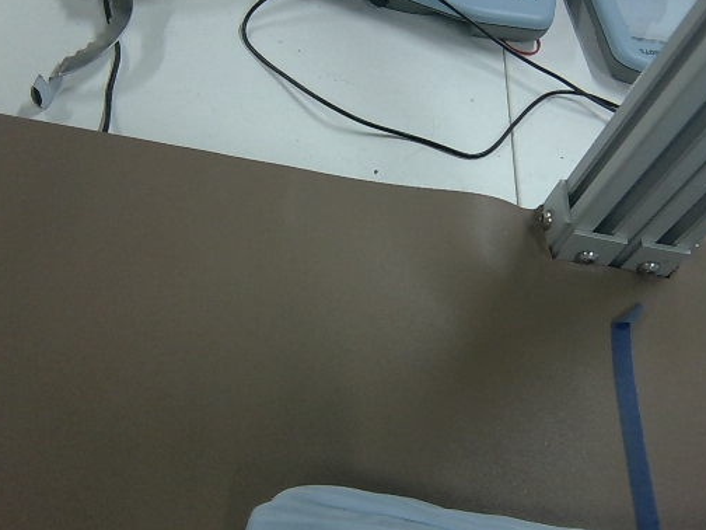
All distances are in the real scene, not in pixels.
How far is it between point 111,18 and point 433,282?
1.136ft

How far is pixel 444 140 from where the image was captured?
1.619 ft

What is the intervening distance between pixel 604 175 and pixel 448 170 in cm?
21.3

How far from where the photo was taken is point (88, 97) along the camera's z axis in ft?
1.468

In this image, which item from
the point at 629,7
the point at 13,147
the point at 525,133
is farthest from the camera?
the point at 629,7

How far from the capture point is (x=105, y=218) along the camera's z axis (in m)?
0.279

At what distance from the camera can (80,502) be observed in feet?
0.723

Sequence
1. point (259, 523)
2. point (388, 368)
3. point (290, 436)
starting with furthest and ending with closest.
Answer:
point (388, 368) > point (290, 436) > point (259, 523)

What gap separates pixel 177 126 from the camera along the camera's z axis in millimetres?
449

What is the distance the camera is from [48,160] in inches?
11.34

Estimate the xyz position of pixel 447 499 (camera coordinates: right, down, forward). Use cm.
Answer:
(3.5, 8.6, 24.1)

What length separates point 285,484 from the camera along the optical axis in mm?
235

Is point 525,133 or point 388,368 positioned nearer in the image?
point 388,368

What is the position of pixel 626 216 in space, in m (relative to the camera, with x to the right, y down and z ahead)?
(0.121, -0.021, 0.282)

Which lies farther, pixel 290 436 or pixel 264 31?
pixel 264 31

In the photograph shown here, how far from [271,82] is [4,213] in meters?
0.261

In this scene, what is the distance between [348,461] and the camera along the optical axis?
243 millimetres

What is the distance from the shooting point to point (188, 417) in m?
0.242

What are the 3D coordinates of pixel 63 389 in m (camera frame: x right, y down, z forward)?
(-0.102, 0.044, 0.239)

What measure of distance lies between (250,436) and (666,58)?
20.9cm

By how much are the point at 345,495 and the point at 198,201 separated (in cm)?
14.1

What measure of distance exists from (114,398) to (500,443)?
0.480 feet

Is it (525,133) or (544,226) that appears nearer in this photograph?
(544,226)
